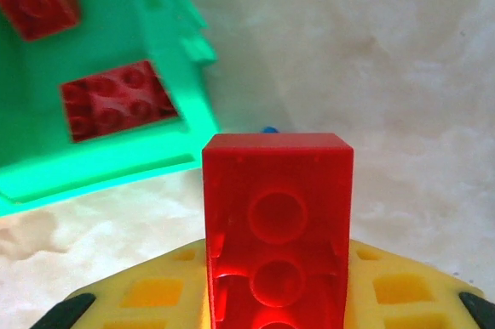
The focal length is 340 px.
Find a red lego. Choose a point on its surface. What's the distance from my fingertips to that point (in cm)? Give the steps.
Where the fingertips would meet: pixel (269, 259), depth: about 9.3 cm
Red lego: pixel (279, 189), depth: about 6.2 cm
Forward = object depth - fingertip depth = 6.2 - 9.3 = -3.1 cm
Right of the fingertips: about 0.2 cm
Down from the fingertips: about -2.5 cm
Straight-line distance = sqrt(forward^2 + right^2 + down^2) = sqrt((-3.1)^2 + 0.2^2 + (-2.5)^2) = 4.0 cm
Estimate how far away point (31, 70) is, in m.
0.190
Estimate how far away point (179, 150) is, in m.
0.147
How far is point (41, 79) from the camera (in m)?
0.191
